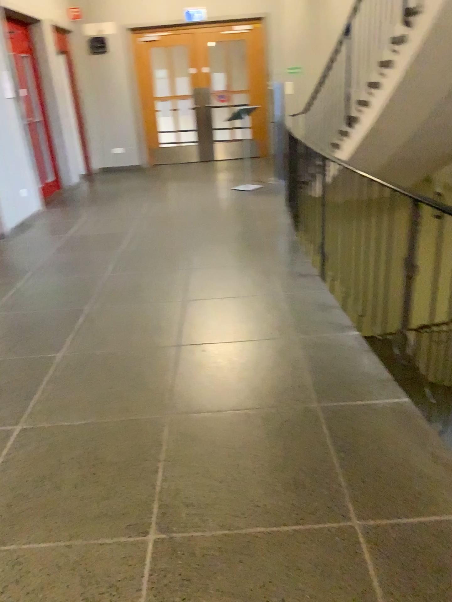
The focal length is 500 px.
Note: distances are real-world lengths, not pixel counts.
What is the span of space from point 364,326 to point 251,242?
7.40 ft

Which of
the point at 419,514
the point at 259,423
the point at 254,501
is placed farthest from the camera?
the point at 259,423

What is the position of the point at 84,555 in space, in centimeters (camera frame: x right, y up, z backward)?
(-46, -85, -163)

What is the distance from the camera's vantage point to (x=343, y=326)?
296 cm

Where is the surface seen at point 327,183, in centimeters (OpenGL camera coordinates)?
(65, 71, -318)

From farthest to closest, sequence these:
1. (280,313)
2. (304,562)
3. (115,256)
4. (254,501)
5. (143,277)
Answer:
(115,256) → (143,277) → (280,313) → (254,501) → (304,562)

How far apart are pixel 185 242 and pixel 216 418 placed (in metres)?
2.74

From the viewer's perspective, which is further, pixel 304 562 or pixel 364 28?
pixel 364 28

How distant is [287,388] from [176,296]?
1.41 meters

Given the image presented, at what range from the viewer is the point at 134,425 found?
7.40 feet

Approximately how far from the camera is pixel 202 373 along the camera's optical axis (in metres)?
2.61

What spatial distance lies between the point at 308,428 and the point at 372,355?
707mm

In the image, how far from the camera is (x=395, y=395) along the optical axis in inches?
90.6

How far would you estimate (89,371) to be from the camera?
2723 millimetres

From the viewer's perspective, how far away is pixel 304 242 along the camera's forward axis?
4.29m

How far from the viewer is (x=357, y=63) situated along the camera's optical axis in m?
4.50

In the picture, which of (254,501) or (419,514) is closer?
(419,514)

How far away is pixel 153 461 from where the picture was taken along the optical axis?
6.64 feet

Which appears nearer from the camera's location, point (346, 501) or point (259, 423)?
point (346, 501)

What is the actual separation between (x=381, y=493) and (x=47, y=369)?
187cm

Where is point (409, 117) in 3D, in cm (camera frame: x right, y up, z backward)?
(165, 158, -446)

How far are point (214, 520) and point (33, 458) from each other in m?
0.85

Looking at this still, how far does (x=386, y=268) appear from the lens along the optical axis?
2283 mm
